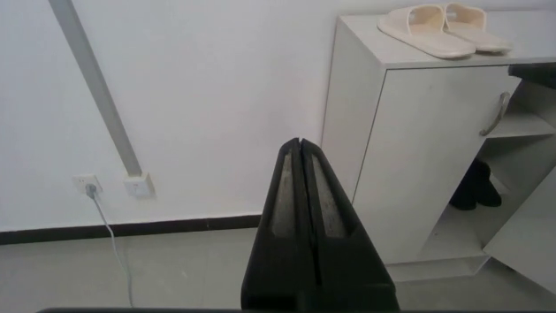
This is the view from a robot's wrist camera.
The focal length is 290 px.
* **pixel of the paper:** Not in the image
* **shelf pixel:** (x=516, y=126)
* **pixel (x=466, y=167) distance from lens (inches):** 21.3
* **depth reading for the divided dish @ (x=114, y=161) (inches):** Not in this picture
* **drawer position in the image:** Drawer not visible
